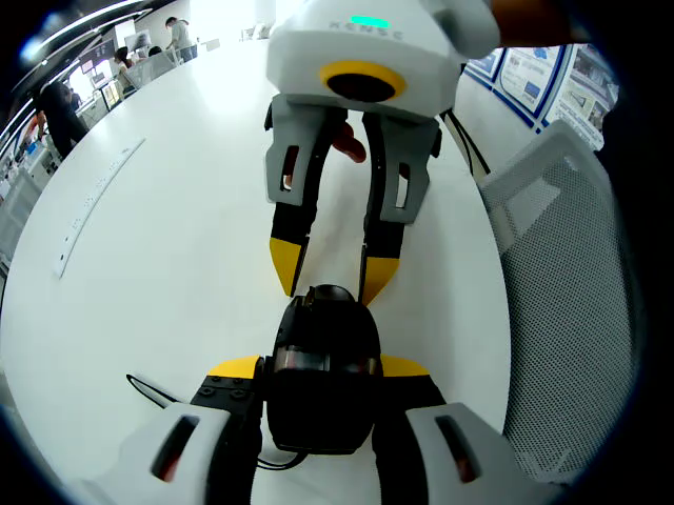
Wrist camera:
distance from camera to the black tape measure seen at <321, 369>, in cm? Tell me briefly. The black tape measure seen at <321, 369> lies at roughly 6.9 cm from the camera.
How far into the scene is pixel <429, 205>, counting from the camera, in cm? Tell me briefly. Measured from the camera, pixel <429, 205> is 21.9 cm away.
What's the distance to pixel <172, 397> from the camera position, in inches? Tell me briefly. The estimated depth of pixel <172, 397> from the camera is 4.5 in.
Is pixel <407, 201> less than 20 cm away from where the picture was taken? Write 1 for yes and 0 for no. 1
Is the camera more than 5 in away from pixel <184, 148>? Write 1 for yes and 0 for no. 1
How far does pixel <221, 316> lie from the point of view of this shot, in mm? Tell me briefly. Looking through the camera, pixel <221, 316> is about 150 mm away.
